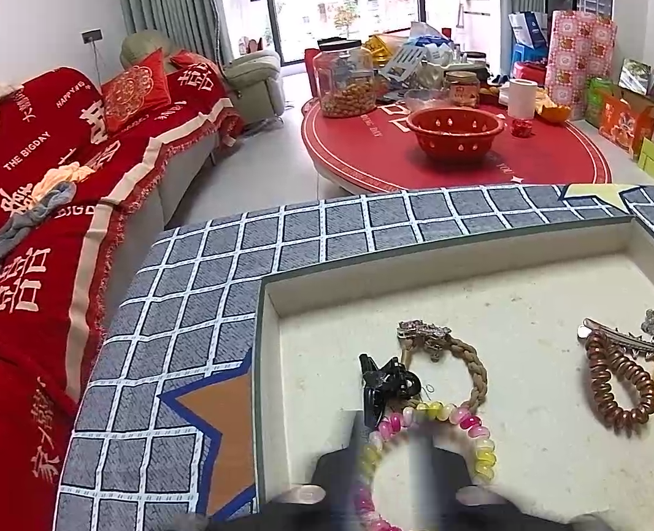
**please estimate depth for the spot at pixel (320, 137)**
881 millimetres.

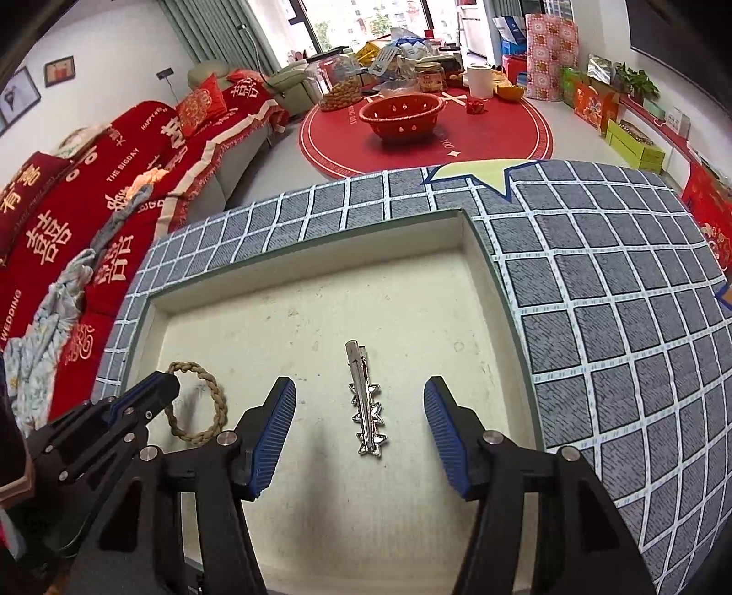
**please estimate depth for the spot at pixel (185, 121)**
1350 millimetres.

